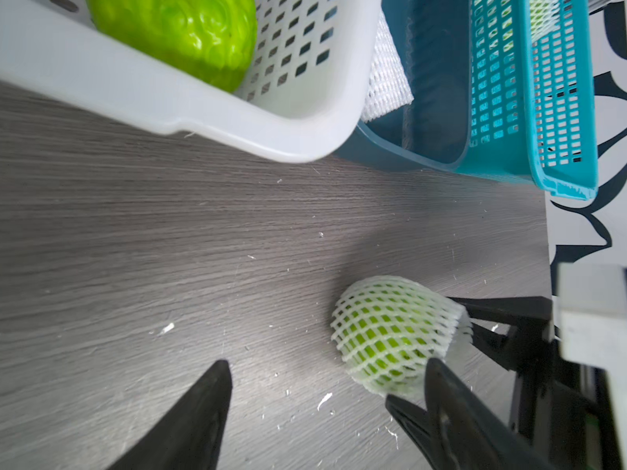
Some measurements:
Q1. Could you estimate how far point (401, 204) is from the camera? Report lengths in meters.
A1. That's 0.275 meters.

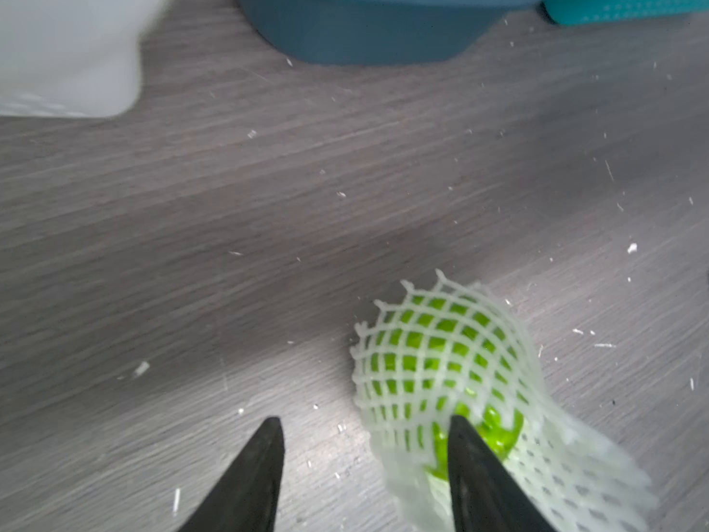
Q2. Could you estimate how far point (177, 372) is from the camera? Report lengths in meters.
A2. That's 0.148 meters.

